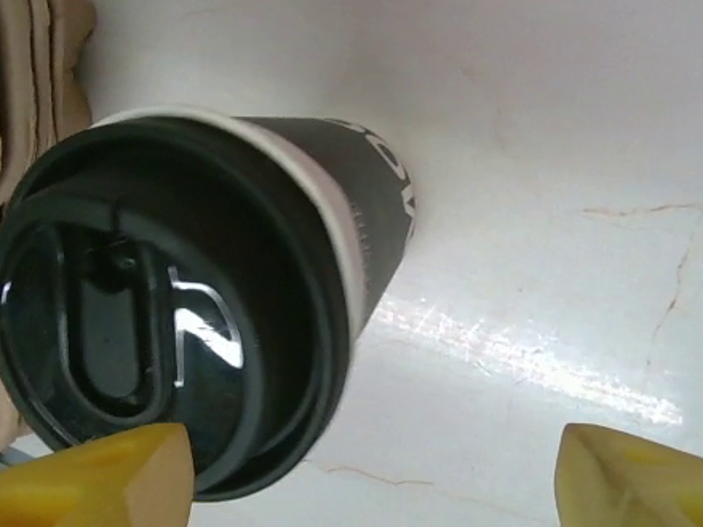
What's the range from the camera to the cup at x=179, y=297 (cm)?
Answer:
12.0 cm
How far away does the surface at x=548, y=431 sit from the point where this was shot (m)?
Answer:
0.244 m
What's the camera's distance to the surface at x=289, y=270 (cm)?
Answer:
12.6 cm
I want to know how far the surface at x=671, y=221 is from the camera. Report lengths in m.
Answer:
0.205 m
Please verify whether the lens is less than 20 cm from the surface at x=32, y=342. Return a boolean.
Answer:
True
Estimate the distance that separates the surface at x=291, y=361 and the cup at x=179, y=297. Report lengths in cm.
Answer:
2.5 cm
